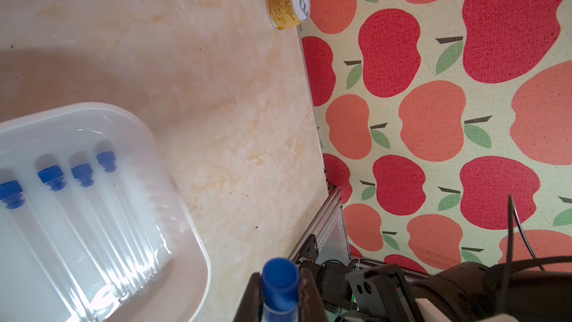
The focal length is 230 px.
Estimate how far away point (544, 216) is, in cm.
50.2
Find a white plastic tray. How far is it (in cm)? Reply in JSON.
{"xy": [12, 320], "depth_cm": 19.9}
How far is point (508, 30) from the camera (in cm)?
42.7
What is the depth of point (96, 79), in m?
0.247
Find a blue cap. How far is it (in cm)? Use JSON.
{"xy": [280, 277], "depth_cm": 8.9}
